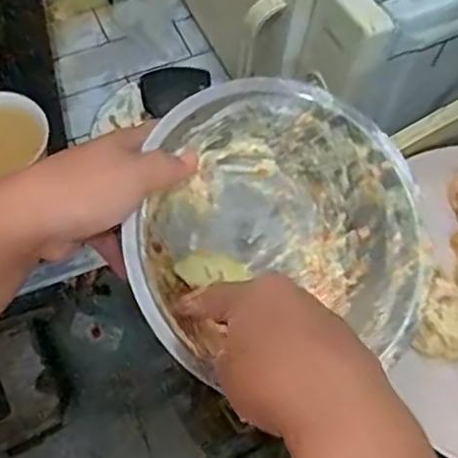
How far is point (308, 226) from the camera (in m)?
0.407
